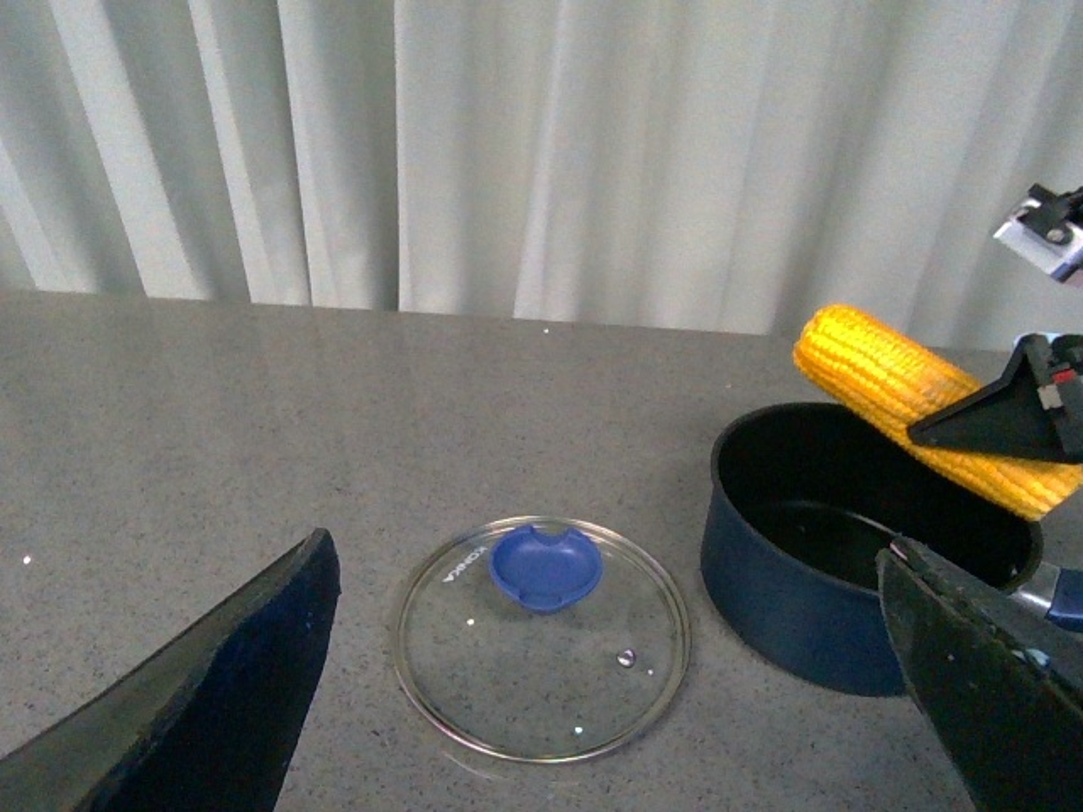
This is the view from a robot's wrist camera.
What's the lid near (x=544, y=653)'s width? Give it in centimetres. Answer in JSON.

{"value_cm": 17}

